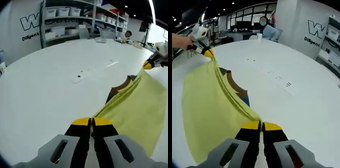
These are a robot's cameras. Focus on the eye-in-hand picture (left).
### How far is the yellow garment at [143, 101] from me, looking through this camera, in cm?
~17.7 centimetres

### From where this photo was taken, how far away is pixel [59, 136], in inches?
~2.2 inches

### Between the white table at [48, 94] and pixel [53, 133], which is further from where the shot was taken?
The white table at [48, 94]

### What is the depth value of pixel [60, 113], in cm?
~16.5 centimetres

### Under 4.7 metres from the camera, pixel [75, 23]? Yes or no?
Yes

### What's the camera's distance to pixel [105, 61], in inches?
~14.2 inches

